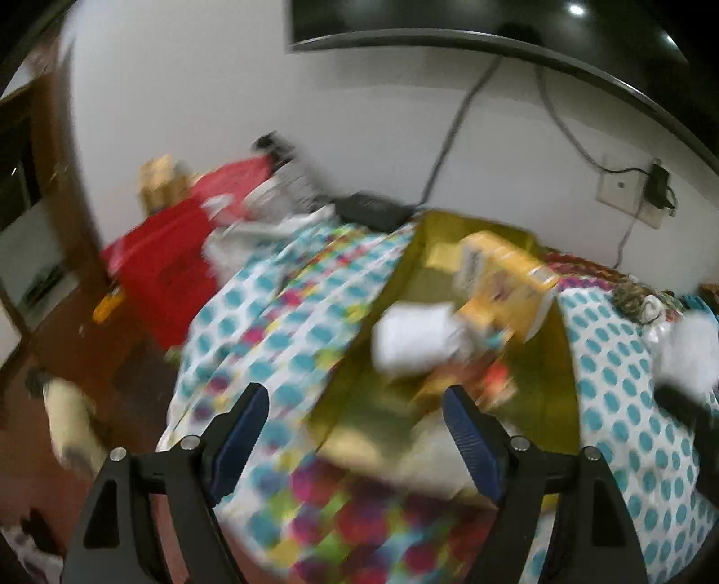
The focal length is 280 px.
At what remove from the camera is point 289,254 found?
0.350 m

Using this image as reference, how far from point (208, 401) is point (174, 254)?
7.88 inches

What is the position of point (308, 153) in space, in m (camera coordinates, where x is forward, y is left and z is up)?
(0.466, 0.089, 0.300)

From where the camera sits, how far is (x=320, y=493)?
0.144 metres

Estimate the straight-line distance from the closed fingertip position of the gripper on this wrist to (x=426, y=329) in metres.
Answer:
0.073

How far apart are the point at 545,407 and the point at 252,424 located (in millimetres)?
204

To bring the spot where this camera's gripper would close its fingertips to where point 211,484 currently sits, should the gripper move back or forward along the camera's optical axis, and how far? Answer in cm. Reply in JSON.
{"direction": "back", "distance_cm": 7.5}

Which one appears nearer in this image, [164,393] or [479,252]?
[479,252]

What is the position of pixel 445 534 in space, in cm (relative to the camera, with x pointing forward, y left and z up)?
(11.7, -5.4, -13.5)

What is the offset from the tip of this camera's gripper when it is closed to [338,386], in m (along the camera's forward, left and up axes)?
(0.031, 0.010, -0.012)

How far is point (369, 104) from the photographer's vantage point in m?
0.371

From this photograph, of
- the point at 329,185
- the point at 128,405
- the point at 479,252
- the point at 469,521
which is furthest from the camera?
the point at 329,185

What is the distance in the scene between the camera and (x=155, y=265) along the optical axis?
0.262 m

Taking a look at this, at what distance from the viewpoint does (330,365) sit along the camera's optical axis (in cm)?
22.5

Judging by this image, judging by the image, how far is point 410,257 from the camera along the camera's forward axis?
29.8 cm

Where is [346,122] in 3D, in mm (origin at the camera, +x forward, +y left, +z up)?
(405, 15, 329)

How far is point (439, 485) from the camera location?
0.380 ft

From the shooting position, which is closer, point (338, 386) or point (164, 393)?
point (338, 386)

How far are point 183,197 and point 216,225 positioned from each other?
3.52 inches

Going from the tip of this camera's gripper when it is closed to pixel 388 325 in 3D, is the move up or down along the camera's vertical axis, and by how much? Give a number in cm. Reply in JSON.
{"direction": "up", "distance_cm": 2.4}

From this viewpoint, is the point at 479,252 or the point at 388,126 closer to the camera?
the point at 479,252

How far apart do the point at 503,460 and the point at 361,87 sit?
0.509 metres

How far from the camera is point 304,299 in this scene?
0.288 metres

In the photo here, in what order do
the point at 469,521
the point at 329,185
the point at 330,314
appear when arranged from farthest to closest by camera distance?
the point at 329,185 > the point at 330,314 > the point at 469,521

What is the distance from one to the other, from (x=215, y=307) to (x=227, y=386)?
0.405 feet

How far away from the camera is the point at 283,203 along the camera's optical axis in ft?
1.315

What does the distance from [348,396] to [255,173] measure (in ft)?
1.461
